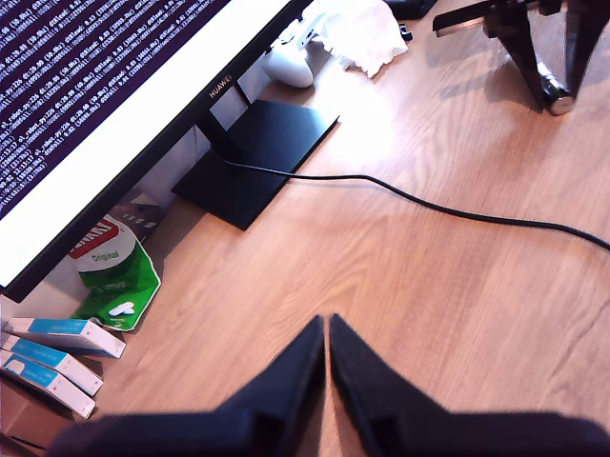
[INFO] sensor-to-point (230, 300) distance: 424 mm
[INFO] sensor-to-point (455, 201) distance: 367 mm
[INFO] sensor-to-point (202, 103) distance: 443 mm
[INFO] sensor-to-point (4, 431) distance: 372 mm
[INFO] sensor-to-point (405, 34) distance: 554 mm
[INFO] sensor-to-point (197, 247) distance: 504 mm
